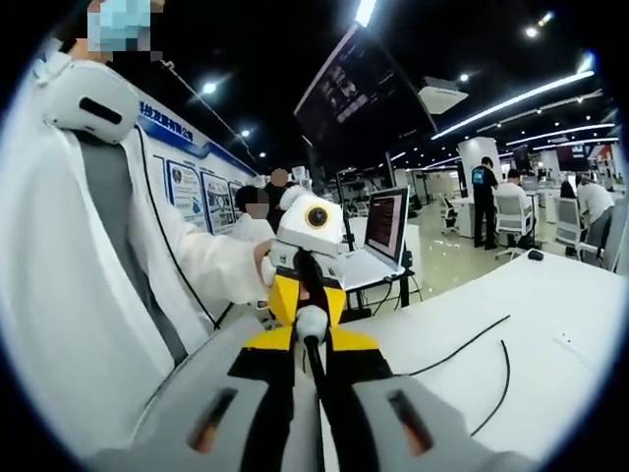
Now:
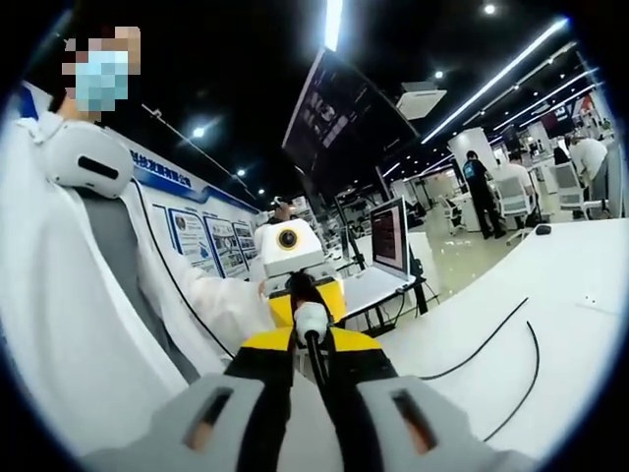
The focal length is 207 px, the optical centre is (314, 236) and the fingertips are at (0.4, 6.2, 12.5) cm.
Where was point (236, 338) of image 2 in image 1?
[219, 297]
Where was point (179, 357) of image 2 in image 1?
[160, 317]
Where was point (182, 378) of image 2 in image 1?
[162, 341]
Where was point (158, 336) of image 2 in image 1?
[142, 294]
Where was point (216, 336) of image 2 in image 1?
[197, 294]
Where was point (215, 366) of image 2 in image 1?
[194, 327]
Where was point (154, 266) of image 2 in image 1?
[146, 218]
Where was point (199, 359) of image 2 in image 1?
[179, 319]
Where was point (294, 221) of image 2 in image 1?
[300, 192]
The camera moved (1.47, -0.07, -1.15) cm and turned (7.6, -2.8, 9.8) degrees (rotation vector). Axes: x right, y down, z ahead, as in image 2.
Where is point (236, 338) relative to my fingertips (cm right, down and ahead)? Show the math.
In image 1: (219, 297)
Lens distortion: too large to triangulate
Depth ≈ 29.9 cm
Right of the camera ≈ -13.2 cm
Down from the camera ≈ 17.2 cm
Offset = (right, down, depth) - fingertips = (-13.2, 17.2, 29.9) - (0.4, 6.2, 12.5) = (-13.6, 11.0, 17.4) cm
Between the fingers? no
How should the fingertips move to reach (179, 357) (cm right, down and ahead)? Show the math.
In image 1: (160, 317)
Lens distortion: too large to triangulate
Depth ≈ 19.1 cm
Right of the camera ≈ -17.6 cm
Down from the camera ≈ 15.7 cm
Offset = (right, down, depth) - fingertips = (-17.6, 15.7, 19.1) - (0.4, 6.2, 12.5) = (-18.0, 9.5, 6.6) cm
Between the fingers? no
